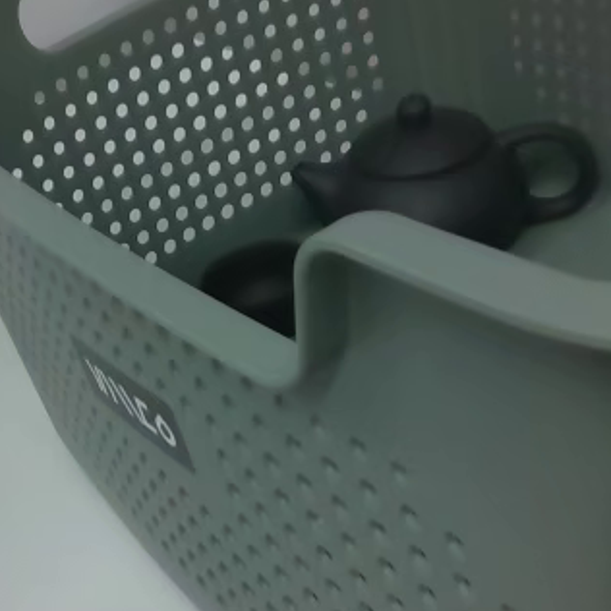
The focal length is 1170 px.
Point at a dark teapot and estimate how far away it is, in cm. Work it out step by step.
Pixel: (432, 163)
Edge pixels: (347, 155), (594, 191)
Span in the image = √((594 - 347)² + (191 - 155)²) = 250 px
Physical span ≈ 10.2 cm
Distance from the camera = focal length × physical span / span in the image = 1170 × 10.2 / 250 = 47.7 cm
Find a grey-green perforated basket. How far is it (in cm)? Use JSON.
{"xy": [474, 511], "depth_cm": 17.5}
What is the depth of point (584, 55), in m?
0.459
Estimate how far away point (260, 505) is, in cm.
25.0
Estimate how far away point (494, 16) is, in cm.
48.3
